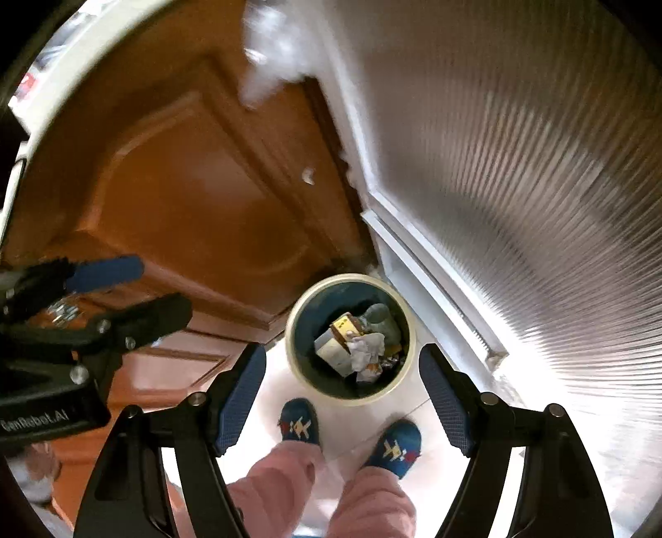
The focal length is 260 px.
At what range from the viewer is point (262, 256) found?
0.424 meters

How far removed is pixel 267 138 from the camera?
9.84 inches

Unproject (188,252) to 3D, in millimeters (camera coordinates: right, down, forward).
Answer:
(-204, -26, 305)

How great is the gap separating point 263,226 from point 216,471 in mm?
356

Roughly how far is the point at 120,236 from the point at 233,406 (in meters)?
0.265

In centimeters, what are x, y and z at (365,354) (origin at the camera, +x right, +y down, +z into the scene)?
(6.1, 18.9, 55.8)

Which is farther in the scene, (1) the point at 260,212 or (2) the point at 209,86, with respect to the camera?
(1) the point at 260,212

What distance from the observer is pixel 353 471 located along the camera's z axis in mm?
565

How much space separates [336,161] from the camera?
1.142 feet

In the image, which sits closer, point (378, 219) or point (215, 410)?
point (215, 410)

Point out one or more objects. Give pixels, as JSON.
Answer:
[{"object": "greyish jar", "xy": [379, 316]}, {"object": "torn cake carton", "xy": [333, 351]}]

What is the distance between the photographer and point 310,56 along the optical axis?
5.85 inches

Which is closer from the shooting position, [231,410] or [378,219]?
[231,410]

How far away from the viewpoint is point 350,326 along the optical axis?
56.4 cm

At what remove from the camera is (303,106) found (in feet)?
0.796

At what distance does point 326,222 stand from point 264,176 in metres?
0.181

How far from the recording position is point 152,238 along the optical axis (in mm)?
245

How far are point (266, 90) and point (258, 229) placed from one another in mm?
210
